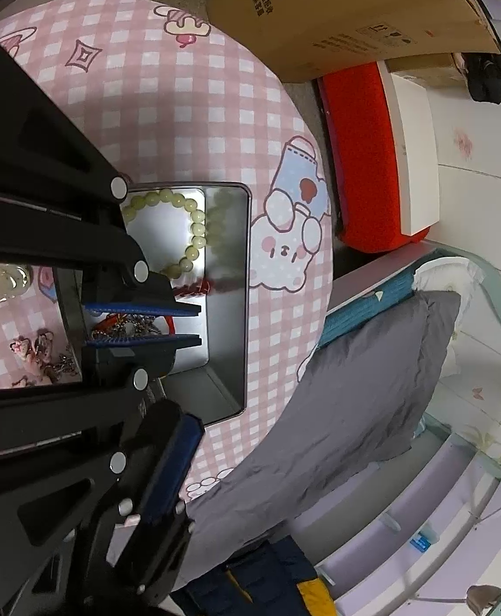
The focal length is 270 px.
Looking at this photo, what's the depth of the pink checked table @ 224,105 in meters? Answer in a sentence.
The pink checked table @ 224,105 lies at roughly 0.151 m from the camera.
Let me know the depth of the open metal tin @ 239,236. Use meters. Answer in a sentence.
The z-distance from the camera to the open metal tin @ 239,236 is 0.136 m.
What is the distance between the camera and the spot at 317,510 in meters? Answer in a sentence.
Measured from the camera, the spot at 317,510 is 1.153 m away.
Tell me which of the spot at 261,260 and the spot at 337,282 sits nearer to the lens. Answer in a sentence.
Of the spot at 261,260 and the spot at 337,282, the shallower in depth is the spot at 261,260.
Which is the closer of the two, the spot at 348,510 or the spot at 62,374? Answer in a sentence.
Between the spot at 348,510 and the spot at 62,374, the lens is nearest to the spot at 62,374.
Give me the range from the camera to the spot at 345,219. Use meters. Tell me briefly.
The scene depth at the spot at 345,219 is 1.047 m.
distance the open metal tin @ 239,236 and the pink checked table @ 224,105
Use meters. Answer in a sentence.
The vector from the open metal tin @ 239,236 to the pink checked table @ 224,105 has a length of 0.110 m.
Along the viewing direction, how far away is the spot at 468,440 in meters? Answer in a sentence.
From where the picture was taken, the spot at 468,440 is about 1.136 m away.
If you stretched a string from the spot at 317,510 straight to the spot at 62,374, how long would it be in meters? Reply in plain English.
Straight-line distance, the spot at 317,510 to the spot at 62,374: 1.545 m.
